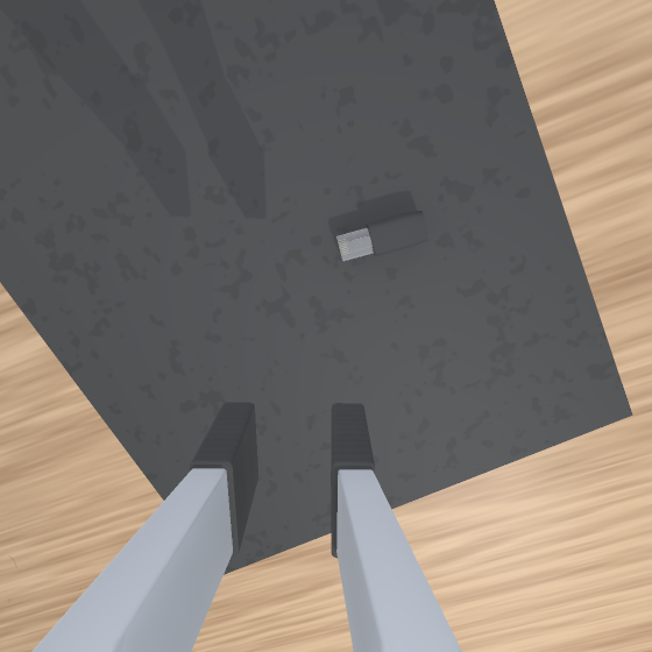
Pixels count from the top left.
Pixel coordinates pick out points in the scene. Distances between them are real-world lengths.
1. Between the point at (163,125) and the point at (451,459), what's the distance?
approx. 0.228m
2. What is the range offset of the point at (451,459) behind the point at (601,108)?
approx. 0.052m
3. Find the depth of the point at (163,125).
approx. 0.177m
